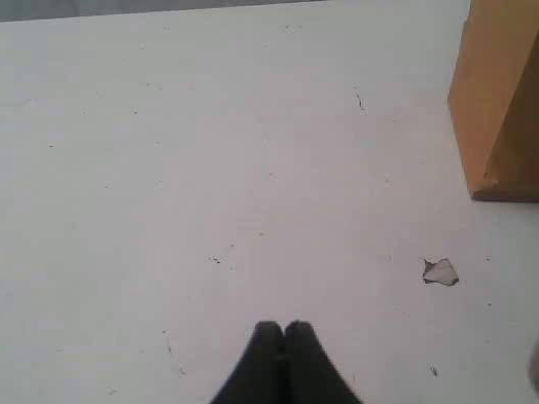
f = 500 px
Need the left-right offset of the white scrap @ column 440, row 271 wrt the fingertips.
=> 9.7 centimeters to the right.
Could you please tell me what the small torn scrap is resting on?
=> The scrap is resting on the pale, speckled surface.
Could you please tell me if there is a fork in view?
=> No, there isn't.
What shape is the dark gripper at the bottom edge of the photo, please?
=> Roughly triangular, with two tips
